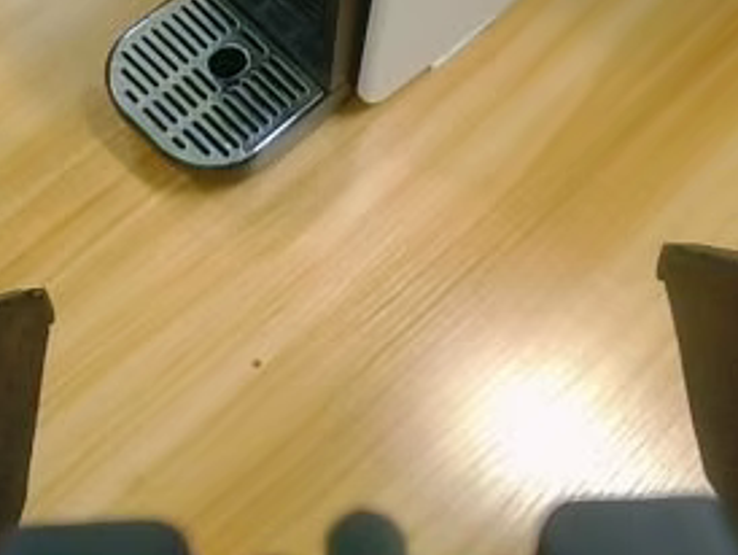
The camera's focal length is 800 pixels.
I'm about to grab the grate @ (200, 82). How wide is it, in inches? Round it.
3 inches.
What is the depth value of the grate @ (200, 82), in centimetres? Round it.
36 centimetres.
